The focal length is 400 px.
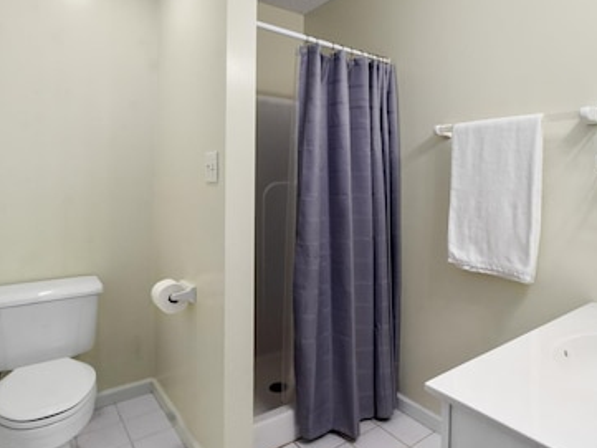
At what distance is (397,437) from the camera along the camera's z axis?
1.92 meters

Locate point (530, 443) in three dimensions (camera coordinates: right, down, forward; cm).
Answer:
(40, 37, 69)

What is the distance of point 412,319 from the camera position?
2.02 meters

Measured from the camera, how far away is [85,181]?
82.8 inches

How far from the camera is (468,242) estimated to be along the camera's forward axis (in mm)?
1612

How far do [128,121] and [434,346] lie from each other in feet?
6.40

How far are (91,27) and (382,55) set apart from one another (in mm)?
1510

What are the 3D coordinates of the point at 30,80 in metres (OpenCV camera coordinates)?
(-1.25, -0.69, 1.92)

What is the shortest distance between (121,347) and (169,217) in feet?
2.65

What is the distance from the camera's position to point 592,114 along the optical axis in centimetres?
121

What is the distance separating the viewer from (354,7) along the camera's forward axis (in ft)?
7.27

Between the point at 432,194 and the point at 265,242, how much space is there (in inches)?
37.5

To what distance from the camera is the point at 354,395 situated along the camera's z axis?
1.86 meters

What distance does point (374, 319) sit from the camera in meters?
1.94

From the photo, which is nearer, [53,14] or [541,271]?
[541,271]

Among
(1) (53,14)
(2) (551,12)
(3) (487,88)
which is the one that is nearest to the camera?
(2) (551,12)

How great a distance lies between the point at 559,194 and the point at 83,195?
2170 millimetres

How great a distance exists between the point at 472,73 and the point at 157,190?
1690 mm

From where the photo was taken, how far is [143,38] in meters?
2.15

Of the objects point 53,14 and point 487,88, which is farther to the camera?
point 53,14

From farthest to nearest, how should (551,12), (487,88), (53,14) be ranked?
1. (53,14)
2. (487,88)
3. (551,12)

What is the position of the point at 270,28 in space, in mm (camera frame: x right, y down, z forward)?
(-110, -821, 1592)
